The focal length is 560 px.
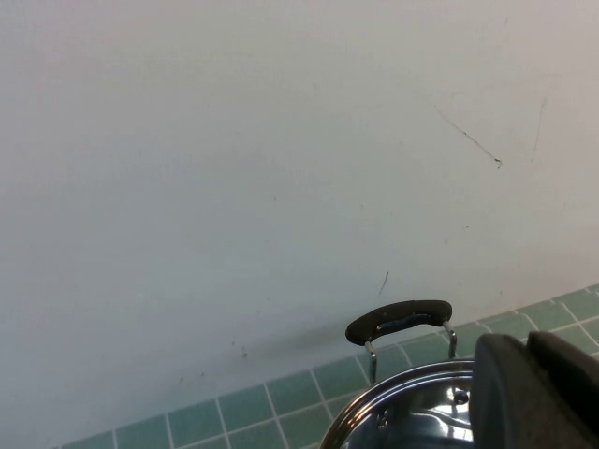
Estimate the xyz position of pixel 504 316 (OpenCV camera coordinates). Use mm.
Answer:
(242, 98, 657)

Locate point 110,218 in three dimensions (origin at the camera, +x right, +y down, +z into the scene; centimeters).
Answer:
(-14.1, -1.0, 43.3)

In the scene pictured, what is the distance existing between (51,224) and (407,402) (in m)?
0.297

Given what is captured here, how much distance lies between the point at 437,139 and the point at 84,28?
296 mm

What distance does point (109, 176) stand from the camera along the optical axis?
0.416 meters

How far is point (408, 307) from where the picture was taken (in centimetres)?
43.6

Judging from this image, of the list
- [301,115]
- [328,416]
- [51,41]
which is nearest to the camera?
[51,41]

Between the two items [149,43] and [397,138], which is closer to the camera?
[149,43]

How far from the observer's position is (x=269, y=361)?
0.568 m

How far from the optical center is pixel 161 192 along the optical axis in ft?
1.428

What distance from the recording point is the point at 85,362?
1.616 ft

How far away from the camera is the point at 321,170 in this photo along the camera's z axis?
474 mm

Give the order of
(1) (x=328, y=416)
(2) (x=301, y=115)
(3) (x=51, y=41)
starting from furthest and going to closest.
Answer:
(1) (x=328, y=416) → (2) (x=301, y=115) → (3) (x=51, y=41)

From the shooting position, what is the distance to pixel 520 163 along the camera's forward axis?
544mm

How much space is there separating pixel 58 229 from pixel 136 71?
132 millimetres

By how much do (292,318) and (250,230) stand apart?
0.378 ft

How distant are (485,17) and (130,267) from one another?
1.144ft

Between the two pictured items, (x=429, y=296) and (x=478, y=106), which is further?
(x=429, y=296)

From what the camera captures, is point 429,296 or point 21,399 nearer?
point 21,399

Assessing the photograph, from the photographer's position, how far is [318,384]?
1.919 ft

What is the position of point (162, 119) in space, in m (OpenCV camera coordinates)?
(-0.096, -0.081, 0.408)

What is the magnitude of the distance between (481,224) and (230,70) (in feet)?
0.995

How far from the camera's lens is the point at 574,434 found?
0.246 feet
